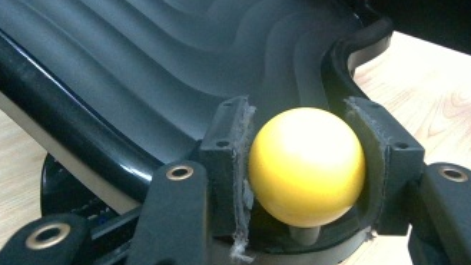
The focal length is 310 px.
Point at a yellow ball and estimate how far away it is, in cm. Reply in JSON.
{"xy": [305, 166], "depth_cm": 8.0}
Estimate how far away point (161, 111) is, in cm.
13.2
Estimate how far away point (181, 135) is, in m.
0.121
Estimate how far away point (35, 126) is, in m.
0.114
